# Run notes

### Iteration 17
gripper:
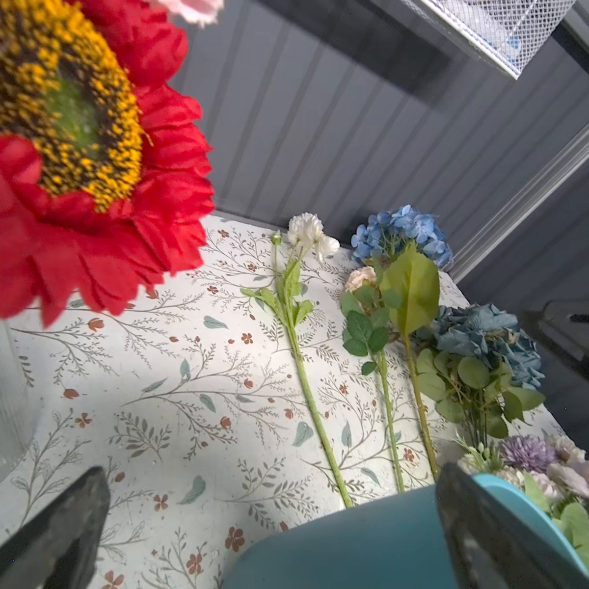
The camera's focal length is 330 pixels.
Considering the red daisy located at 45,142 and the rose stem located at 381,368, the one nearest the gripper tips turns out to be the red daisy.

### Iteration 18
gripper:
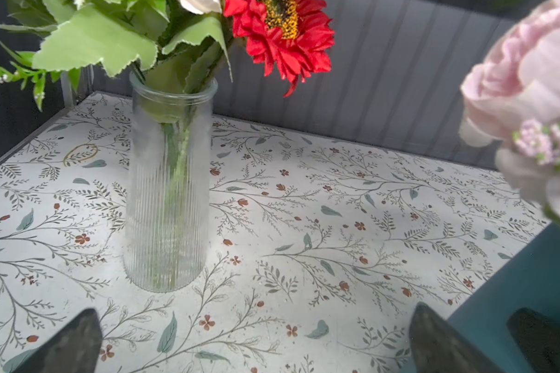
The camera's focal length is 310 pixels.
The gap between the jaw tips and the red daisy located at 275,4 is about 160 millimeters.
